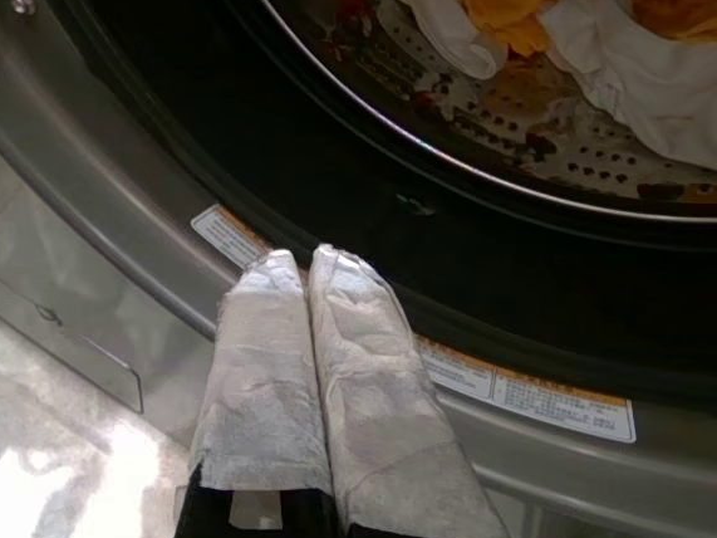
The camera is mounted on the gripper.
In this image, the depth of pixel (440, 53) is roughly 62.0cm.
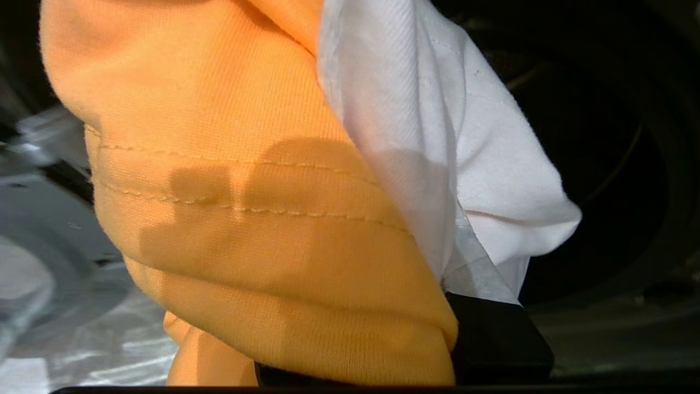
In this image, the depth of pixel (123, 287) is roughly 41.6cm.
